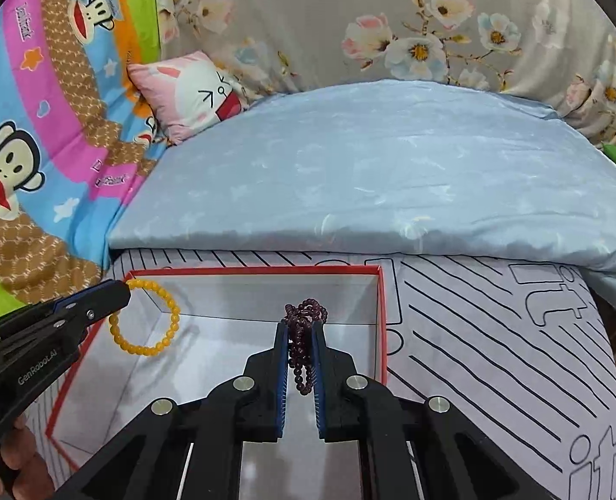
Query: Is the spot at pixel column 344, row 192 nearer the camera than the spot at pixel column 156, row 340 is? (Y/N)
Result: N
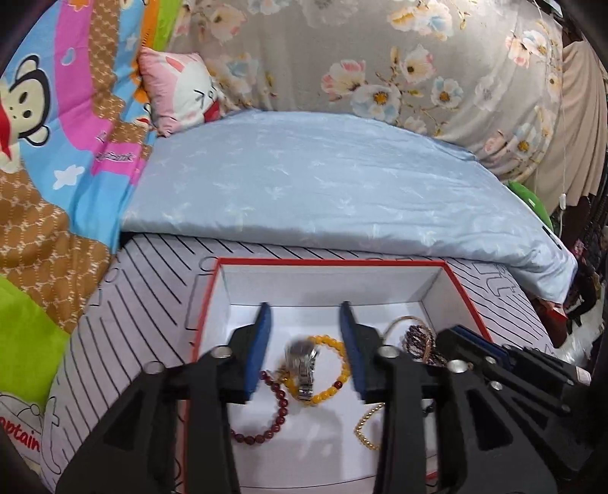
Query: Is the spot at pixel column 352, row 186 nearer the camera than the spot at pixel column 240, row 348 is? (Y/N)
Result: N
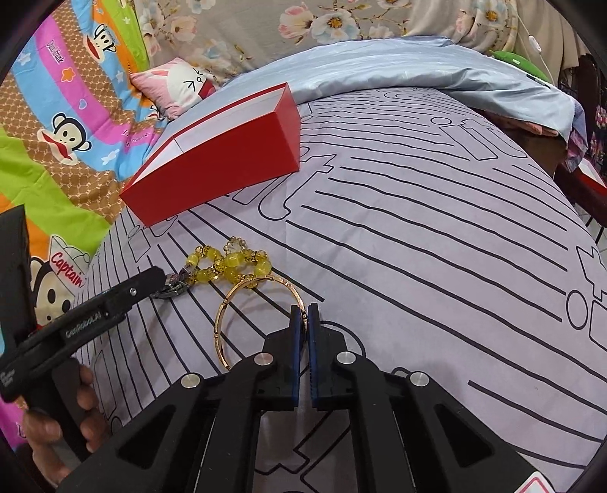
Query: Is the spot at pixel column 394, row 224 nearer the camera than the spot at pixel column 254, row 146 is? (Y/N)
Result: Y
